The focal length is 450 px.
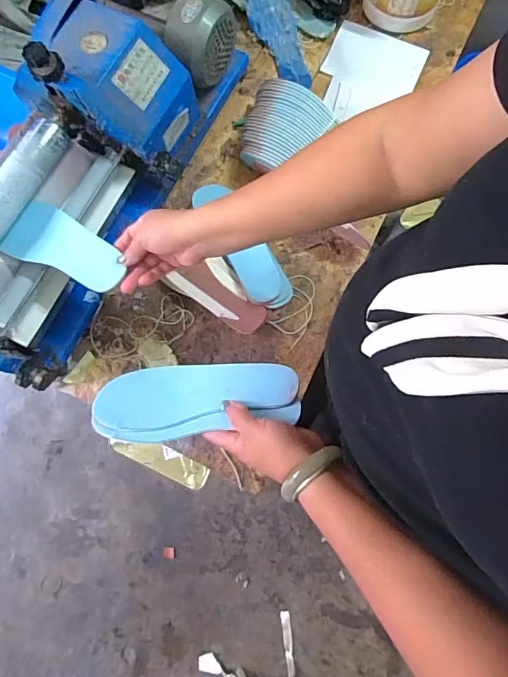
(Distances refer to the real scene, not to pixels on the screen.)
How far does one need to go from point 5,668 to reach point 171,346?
3.805 feet

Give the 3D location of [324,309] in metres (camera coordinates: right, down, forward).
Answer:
(0.116, -0.063, 0.712)

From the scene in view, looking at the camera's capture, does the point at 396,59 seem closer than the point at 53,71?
No

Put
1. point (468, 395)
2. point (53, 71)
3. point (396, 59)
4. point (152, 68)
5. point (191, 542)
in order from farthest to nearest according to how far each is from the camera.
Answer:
point (191, 542), point (396, 59), point (152, 68), point (53, 71), point (468, 395)

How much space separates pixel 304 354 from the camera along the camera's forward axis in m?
0.705

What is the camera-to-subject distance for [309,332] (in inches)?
27.92

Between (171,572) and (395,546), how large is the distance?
3.666ft

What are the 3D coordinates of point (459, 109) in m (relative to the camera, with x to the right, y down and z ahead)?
(0.142, -0.162, 0.278)

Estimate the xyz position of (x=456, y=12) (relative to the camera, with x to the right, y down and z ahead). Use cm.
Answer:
(40.5, -65.9, 77.2)

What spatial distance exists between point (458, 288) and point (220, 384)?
0.364 m

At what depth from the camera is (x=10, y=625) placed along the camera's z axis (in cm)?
135.4

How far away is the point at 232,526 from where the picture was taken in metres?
1.351

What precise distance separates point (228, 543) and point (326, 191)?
1177 millimetres

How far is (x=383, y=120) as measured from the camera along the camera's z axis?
34.6cm

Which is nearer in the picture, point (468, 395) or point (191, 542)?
point (468, 395)

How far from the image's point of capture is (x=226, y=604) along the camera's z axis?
1321 mm

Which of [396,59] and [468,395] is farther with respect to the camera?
[396,59]

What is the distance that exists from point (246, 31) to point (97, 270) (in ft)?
1.954

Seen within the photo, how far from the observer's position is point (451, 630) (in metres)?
0.333

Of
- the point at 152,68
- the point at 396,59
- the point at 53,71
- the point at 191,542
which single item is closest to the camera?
the point at 53,71

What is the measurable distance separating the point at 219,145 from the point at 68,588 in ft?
4.079

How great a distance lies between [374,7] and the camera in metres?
0.742

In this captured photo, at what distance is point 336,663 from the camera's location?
50.45 inches
